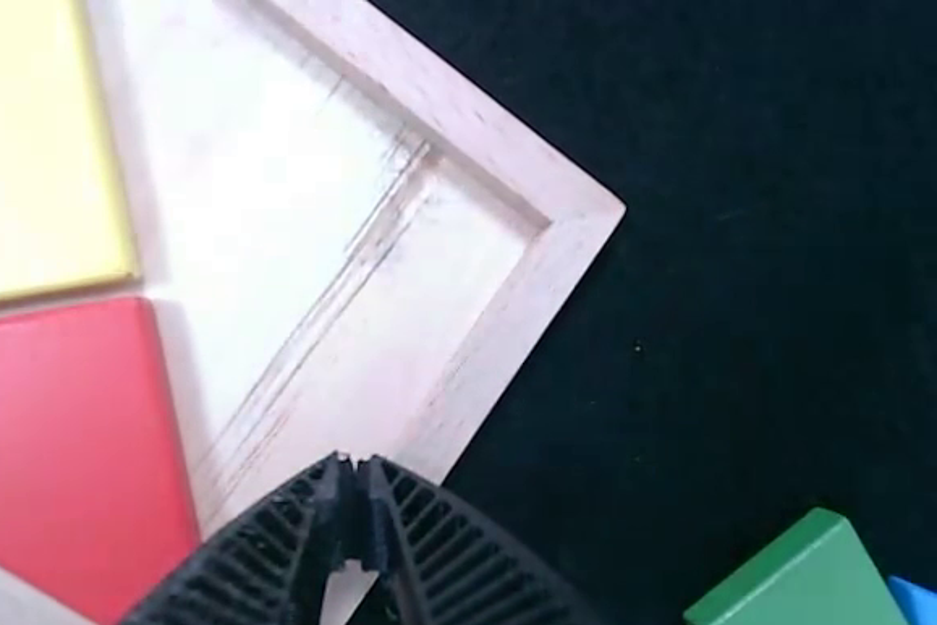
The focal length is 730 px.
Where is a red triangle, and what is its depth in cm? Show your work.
Location: (42, 454)
Edge pixels: (11, 316), (65, 602)
Size in pixels = sqrt((65 - 11)^2 + (602 - 316)^2) = 291 px
Real size ≈ 4.9 cm
Distance = focal length * real size / size in pixels = 730 * 4.9 / 291 = 12.3 cm
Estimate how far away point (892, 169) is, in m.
0.145
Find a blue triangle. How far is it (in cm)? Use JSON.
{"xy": [916, 603], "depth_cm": 14.2}
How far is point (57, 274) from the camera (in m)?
0.120
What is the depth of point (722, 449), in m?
0.143
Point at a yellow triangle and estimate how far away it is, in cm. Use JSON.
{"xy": [15, 211], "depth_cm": 11.9}
